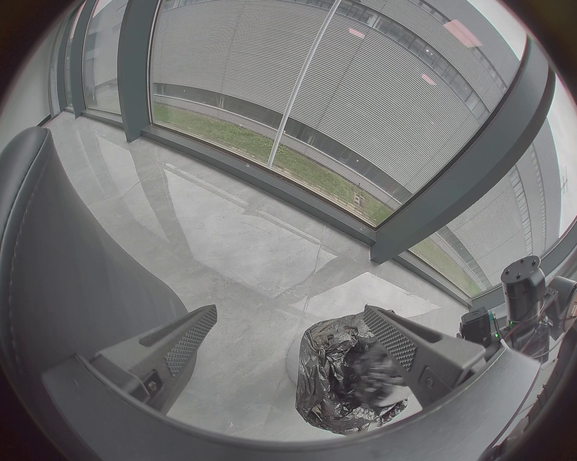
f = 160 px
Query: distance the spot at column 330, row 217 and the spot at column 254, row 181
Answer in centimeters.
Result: 37.1 cm
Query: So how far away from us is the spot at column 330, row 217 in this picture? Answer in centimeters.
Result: 67.8 cm
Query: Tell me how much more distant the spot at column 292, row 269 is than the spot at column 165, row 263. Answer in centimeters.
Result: 13.9 cm
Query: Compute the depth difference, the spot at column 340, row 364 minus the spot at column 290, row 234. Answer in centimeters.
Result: -41.4 cm
